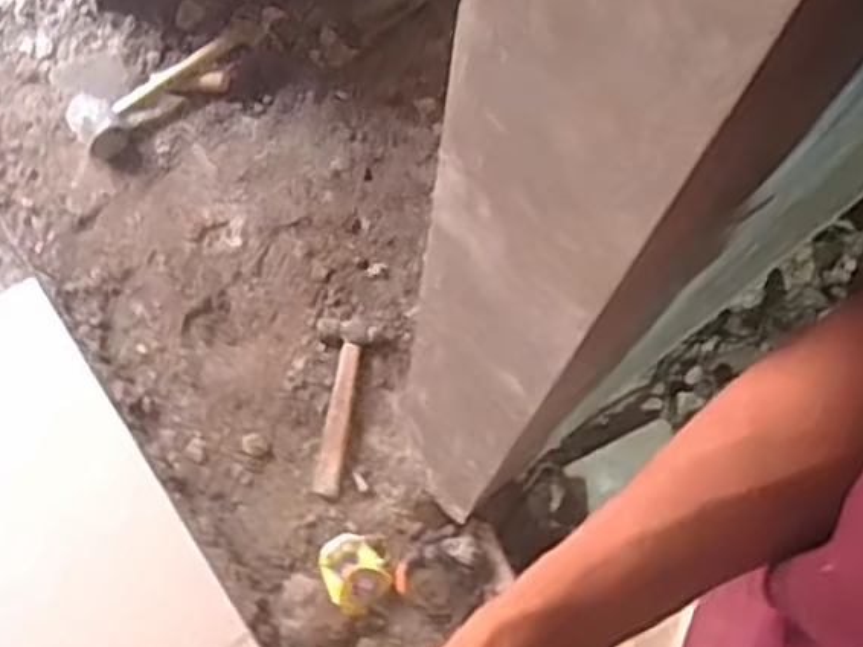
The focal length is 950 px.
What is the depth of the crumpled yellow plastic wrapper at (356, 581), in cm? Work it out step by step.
Edges: (324, 543), (380, 603)
Physical size ≈ 10.8 cm
Size in the image = √((380 − 324)² + (603 − 543)²) = 82 px
Distance = focal length × physical size / size in the image = 950 × 10.8 / 82 = 125.1 cm
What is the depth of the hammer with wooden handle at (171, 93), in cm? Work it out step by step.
Edges: (64, 117), (253, 34)
Physical size ≈ 34.4 cm
Size in the image = √((253 − 64)² + (117 − 34)²) = 206 px
Distance = focal length × physical size / size in the image = 950 × 34.4 / 206 = 158.6 cm
